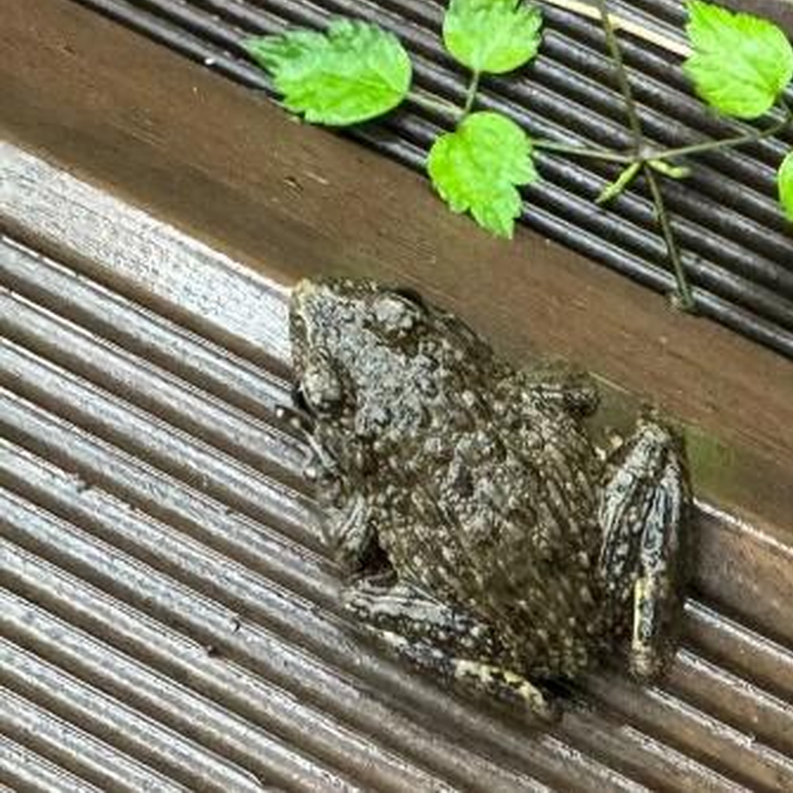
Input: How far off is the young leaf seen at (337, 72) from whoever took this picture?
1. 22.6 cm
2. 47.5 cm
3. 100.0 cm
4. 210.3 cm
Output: 1.
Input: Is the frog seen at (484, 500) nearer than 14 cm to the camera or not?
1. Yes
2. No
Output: 2.
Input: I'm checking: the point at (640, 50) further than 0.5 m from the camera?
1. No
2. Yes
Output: 1.
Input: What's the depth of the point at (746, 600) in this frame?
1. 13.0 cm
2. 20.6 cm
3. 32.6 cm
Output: 2.
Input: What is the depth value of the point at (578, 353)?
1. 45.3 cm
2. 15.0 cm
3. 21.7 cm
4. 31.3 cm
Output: 3.
